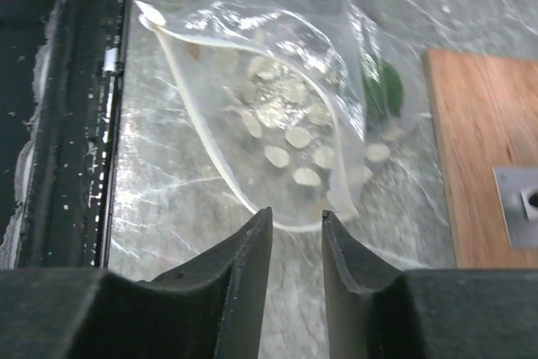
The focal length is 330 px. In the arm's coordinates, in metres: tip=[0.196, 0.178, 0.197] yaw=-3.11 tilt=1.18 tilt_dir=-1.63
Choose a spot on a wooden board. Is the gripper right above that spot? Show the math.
Wooden board: at (508, 149)
Going straight down, the gripper lands at: (262, 252)
Offset right in the image: about 0.311 m
Offset up in the image: about 0.132 m
Image right, in the arm's axes = (cos(yaw), sin(yaw)) = (cos(-3.11), sin(-3.11)) = (-1.000, -0.032)
Image up, in the arm's axes = (-sin(yaw), cos(yaw)) = (0.032, -1.000)
Move = offset right * image right + offset up * image up = 0.311 * (-1.000, -0.032) + 0.132 * (0.032, -1.000) = (-0.307, -0.142) m
Goal = tip + move = (0.196, 0.178) + (-0.307, -0.142) = (-0.111, 0.036) m
Length of the move = sqrt((-0.307)^2 + (-0.142)^2) = 0.338 m
Lined up (within 0.02 m)? 0.338 >= 0.02, so no
